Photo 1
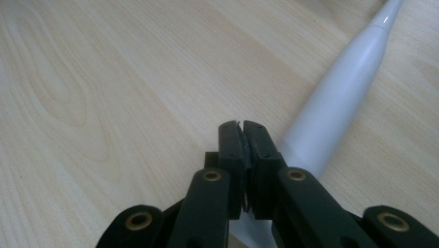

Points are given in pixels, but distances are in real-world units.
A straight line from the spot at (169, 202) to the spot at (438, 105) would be seven inches long.
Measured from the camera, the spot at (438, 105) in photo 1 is five inches away.
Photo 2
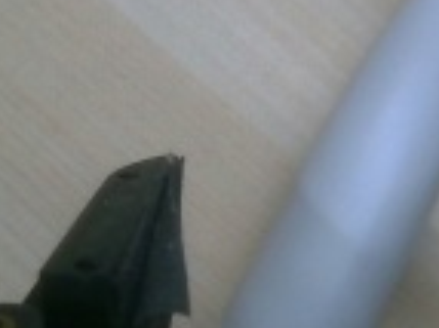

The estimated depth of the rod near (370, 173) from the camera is five inches.
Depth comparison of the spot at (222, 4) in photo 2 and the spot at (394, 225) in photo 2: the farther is the spot at (222, 4) in photo 2.
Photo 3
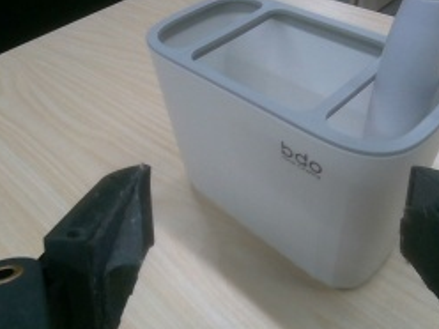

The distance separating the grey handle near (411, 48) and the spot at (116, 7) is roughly seventeen inches.
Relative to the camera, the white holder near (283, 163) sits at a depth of six inches.
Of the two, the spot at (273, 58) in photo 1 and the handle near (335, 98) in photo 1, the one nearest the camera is the handle near (335, 98) in photo 1.
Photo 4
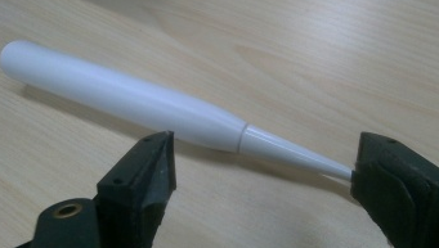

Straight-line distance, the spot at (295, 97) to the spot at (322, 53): two inches.
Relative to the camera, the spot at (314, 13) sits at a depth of nine inches.
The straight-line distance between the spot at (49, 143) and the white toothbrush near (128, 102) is two inches.
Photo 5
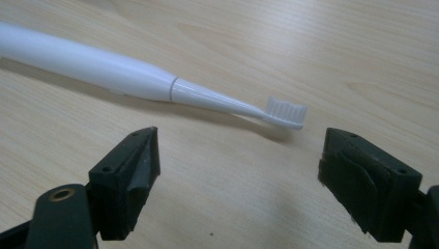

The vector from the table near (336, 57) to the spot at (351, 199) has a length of five inches.
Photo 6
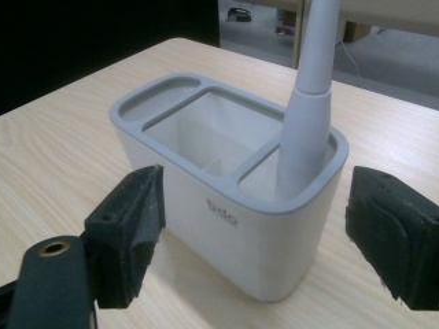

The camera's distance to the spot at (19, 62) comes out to thirty-one inches.
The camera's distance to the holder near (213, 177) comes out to six inches.
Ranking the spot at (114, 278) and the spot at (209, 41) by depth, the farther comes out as the spot at (209, 41).
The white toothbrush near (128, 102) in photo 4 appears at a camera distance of six inches.
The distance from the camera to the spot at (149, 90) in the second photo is six inches.
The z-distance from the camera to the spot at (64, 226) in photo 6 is eleven inches.
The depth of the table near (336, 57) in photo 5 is seven inches.
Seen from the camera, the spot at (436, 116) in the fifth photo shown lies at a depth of six inches.
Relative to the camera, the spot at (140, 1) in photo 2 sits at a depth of six inches.
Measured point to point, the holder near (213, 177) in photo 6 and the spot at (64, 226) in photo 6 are eight inches apart.
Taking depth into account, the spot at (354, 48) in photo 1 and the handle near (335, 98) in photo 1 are two inches apart.
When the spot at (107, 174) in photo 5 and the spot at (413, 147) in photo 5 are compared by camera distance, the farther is the spot at (413, 147) in photo 5.
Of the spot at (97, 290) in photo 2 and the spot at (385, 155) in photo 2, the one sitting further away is the spot at (385, 155) in photo 2.
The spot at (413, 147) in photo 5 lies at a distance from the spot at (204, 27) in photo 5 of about seven inches.
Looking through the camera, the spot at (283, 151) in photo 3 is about six inches away.
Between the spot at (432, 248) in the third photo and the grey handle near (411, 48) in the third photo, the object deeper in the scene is the grey handle near (411, 48) in the third photo.
